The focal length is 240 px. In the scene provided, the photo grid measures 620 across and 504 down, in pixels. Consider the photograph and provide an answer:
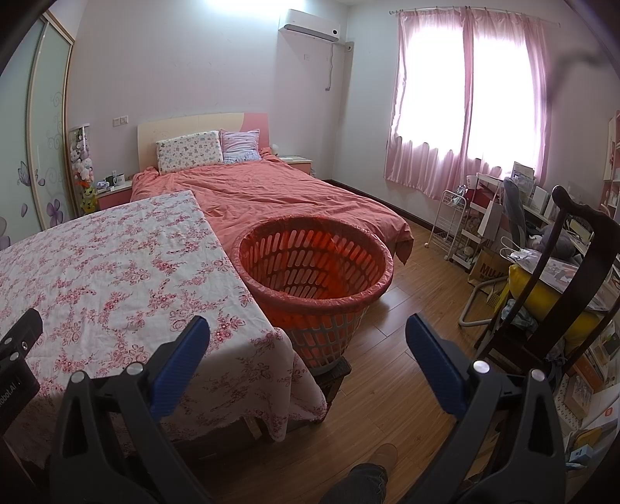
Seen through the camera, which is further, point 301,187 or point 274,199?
point 301,187

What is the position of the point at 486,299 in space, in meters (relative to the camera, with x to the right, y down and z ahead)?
(1.320, 0.342, 1.383)

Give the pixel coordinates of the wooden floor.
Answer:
[403, 351]

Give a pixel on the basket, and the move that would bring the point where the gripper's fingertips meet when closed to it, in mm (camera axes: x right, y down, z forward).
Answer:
(316, 271), offset (17, 8, 439)

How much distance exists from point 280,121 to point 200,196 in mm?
1827

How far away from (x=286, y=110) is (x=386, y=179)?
1503mm

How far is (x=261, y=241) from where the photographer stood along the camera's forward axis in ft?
1.568

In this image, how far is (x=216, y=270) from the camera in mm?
315

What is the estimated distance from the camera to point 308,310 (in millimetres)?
288

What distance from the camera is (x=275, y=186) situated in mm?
1601

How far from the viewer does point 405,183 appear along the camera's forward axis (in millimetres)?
2423

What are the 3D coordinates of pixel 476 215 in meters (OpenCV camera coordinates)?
(1.410, -0.320, 1.625)

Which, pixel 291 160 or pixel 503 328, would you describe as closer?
pixel 503 328

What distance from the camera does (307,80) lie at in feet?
8.201

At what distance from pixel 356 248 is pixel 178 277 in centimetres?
34.7

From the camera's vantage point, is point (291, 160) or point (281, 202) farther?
point (291, 160)

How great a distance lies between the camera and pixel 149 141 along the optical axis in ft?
5.895

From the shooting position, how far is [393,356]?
3.367 feet

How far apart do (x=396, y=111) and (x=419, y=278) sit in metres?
1.877
